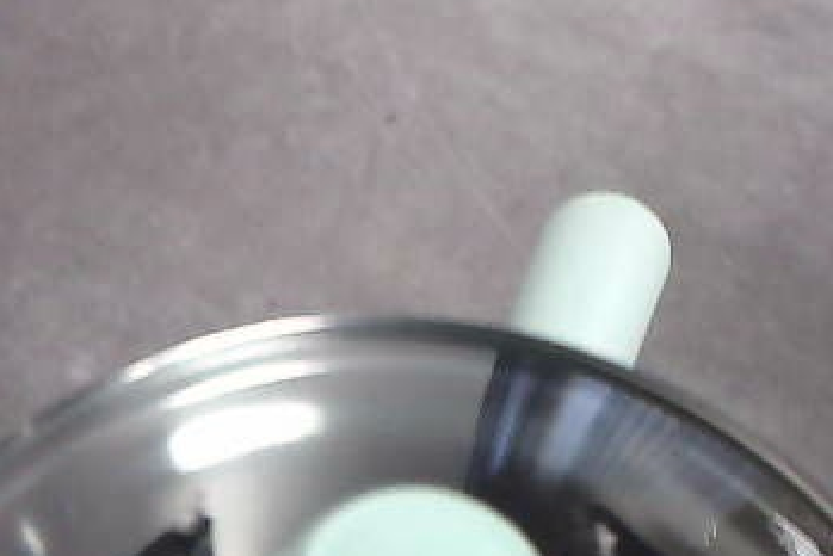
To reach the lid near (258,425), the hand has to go left.
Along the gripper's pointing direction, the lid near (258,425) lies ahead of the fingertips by 53 millimeters.
